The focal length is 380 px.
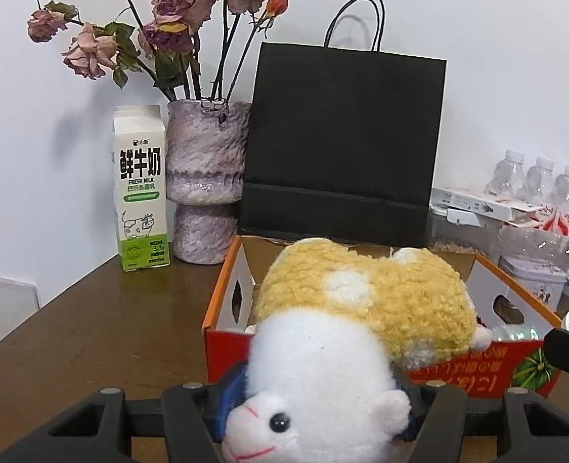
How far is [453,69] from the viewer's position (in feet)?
1.722

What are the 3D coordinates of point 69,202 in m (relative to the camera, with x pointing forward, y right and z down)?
(0.693, -0.447, -0.071)

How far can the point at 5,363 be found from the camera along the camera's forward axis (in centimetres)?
28.2

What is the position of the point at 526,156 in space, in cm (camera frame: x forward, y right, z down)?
(53.7, 40.3, -13.9)

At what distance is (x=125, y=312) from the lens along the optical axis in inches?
15.89

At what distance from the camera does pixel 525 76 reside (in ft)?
1.646

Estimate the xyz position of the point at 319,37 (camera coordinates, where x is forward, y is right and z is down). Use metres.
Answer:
(0.547, 0.049, -0.313)

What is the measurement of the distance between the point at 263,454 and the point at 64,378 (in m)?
0.280

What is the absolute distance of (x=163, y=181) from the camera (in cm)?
50.7

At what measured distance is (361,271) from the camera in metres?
0.145

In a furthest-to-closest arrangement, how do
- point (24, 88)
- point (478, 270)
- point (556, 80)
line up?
1. point (24, 88)
2. point (556, 80)
3. point (478, 270)

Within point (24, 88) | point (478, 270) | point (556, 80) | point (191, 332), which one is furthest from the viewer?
point (24, 88)

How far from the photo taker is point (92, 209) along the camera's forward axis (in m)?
0.688

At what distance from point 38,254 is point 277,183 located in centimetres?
61.7

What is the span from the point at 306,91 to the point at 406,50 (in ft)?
0.655

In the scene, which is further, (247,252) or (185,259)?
(185,259)

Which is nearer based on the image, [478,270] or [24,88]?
[478,270]

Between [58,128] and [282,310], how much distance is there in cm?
74.1

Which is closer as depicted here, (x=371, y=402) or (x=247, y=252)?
(x=371, y=402)

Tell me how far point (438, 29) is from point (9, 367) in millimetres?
721

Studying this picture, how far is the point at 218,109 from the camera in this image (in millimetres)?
478

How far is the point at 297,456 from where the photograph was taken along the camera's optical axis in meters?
0.088

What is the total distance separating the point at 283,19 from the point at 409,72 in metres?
0.238
